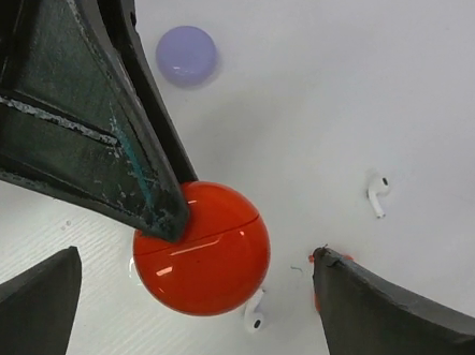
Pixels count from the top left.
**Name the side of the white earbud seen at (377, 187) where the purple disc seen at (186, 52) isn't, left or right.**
right

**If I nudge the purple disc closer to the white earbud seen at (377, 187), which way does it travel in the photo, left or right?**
right

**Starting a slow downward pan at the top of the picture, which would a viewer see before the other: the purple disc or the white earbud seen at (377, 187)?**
the purple disc

